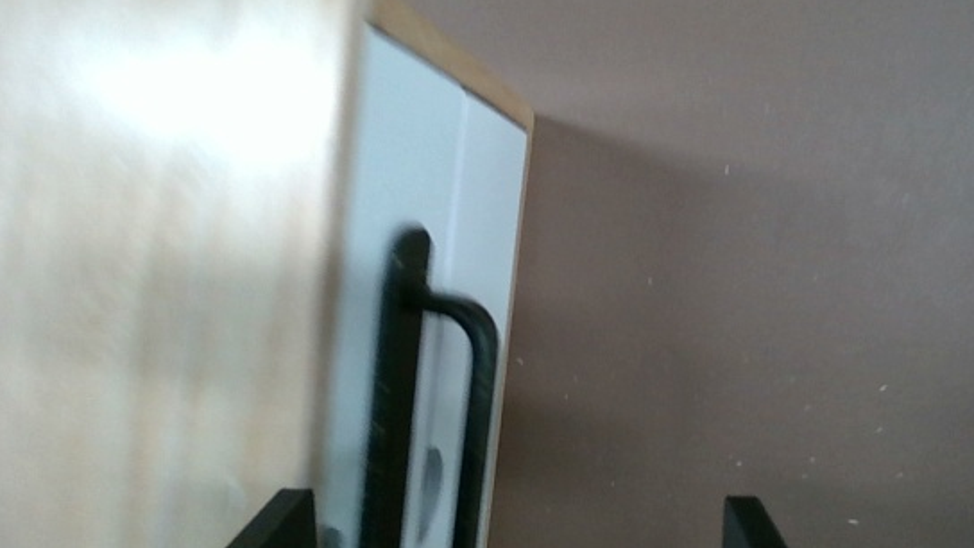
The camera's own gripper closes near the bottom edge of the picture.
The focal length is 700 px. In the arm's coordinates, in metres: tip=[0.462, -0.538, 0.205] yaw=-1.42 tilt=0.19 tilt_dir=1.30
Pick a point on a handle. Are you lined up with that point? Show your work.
Handle: at (409, 296)
Spot straight below the gripper: (616, 380)
Offset right in the picture ≈ -0.044 m
Offset up in the picture ≈ 0.055 m
Picture right, in the arm's axes = (cos(yaw), sin(yaw)) = (cos(-1.42), sin(-1.42)) = (0.150, -0.989)
Picture up, in the arm's axes = (-sin(yaw), cos(yaw)) = (0.989, 0.150)
Move = offset right × picture right + offset up × picture up = -0.044 × (0.150, -0.989) + 0.055 × (0.989, 0.150) = (0.048, 0.052) m
New position = tip + move = (0.462, -0.538) + (0.048, 0.052) = (0.510, -0.486) m
Length of the move = √(0.048² + 0.052²) = 0.071 m
Lined up (within 0.02 m)? 0.071 ≥ 0.02, so no
